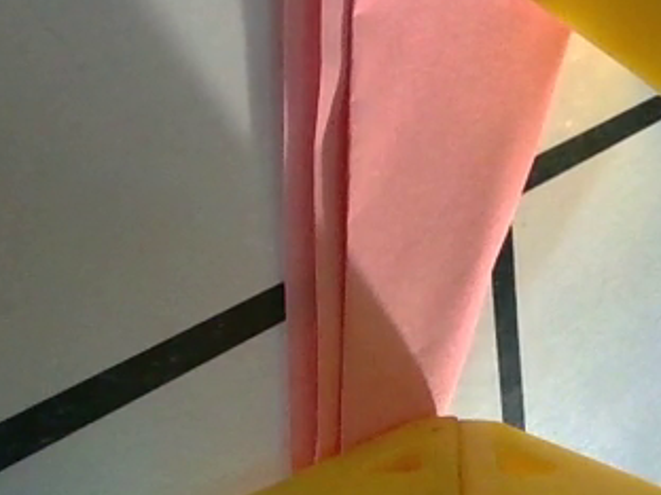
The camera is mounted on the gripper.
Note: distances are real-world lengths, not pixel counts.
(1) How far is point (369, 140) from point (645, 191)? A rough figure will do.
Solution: About 5 centimetres apart.
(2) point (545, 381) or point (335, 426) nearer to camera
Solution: Point (335, 426) sits closer.
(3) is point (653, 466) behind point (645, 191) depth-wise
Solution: yes
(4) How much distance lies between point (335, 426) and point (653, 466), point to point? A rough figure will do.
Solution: 8 centimetres
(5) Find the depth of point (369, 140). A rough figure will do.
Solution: It's roughly 8 centimetres from the lens.
